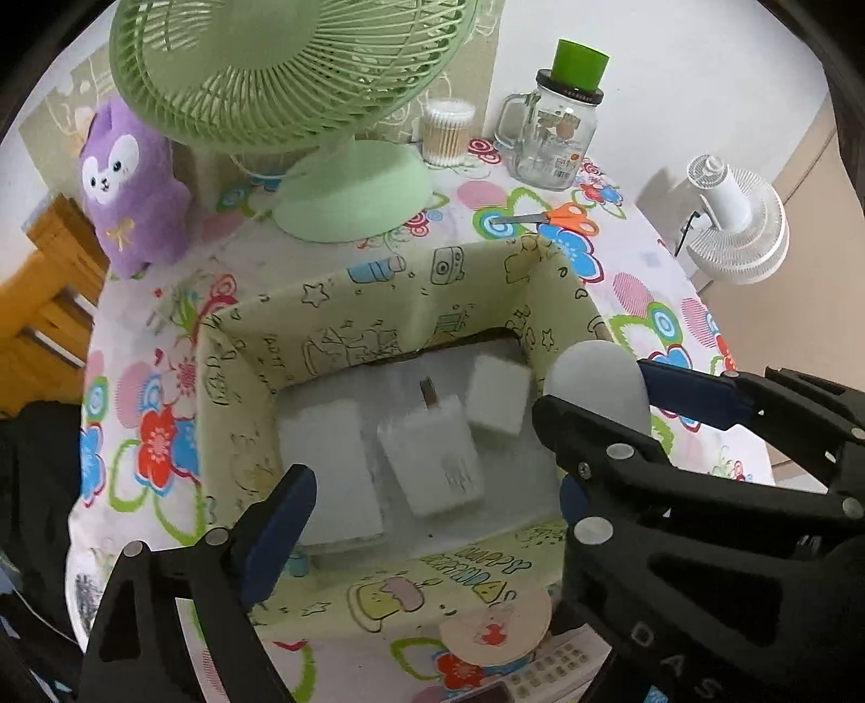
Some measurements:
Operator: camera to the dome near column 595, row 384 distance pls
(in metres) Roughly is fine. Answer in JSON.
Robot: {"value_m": 0.11}
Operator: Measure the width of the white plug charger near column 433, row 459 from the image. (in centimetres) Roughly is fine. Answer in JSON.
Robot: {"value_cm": 5}
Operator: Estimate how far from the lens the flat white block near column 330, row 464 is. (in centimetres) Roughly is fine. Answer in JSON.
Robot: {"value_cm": 17}
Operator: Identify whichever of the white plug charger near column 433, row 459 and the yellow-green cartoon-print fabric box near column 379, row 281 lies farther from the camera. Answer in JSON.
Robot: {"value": "white plug charger"}
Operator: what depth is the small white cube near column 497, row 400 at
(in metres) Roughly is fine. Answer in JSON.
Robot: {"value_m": 0.20}
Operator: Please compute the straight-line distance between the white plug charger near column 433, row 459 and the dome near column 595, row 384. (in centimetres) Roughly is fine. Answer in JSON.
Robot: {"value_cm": 10}
